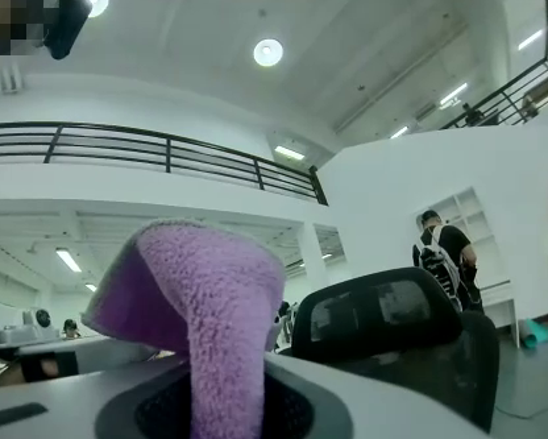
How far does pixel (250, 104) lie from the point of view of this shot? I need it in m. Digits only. 3.82
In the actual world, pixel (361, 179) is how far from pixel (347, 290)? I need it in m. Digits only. 3.18
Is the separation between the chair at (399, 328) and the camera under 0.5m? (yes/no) yes
